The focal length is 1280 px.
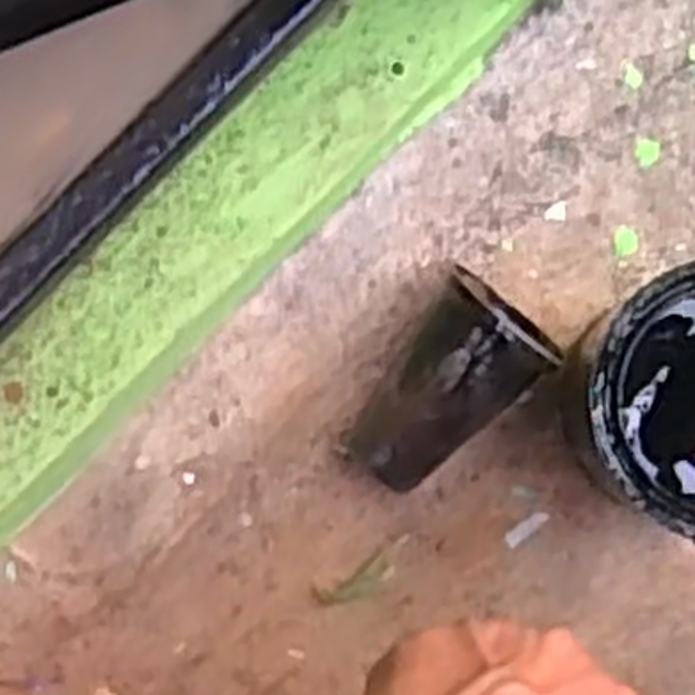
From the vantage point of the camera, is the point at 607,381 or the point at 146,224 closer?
the point at 607,381

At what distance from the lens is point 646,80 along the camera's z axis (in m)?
0.573

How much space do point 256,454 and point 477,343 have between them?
0.120m

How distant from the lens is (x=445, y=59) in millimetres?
534

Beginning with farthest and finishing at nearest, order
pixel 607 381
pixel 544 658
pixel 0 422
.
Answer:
pixel 0 422 > pixel 607 381 > pixel 544 658

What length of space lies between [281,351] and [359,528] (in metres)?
0.087

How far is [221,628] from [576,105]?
285mm

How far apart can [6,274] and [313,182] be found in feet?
0.454

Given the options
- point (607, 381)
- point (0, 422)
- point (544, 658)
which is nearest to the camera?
point (544, 658)

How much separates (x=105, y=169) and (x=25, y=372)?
11.3 centimetres

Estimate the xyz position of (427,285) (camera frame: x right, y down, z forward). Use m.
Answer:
(0.036, -0.028, 0.575)

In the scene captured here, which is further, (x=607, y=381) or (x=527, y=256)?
(x=527, y=256)

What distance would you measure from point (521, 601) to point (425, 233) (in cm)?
17.0

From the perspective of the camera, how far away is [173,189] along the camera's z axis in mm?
536

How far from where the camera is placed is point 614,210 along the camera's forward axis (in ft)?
1.891

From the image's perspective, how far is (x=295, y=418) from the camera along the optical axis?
1.899 ft

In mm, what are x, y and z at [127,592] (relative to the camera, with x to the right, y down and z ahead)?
(-98, 110, 583)

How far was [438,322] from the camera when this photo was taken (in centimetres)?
53.2

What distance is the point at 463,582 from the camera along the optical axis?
22.45 inches

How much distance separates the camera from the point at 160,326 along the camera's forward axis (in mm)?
534

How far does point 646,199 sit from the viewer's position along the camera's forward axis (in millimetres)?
576

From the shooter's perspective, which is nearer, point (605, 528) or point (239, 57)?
point (239, 57)

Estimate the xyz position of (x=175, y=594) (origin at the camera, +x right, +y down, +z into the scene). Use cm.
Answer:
(-7.7, 11.1, 58.3)
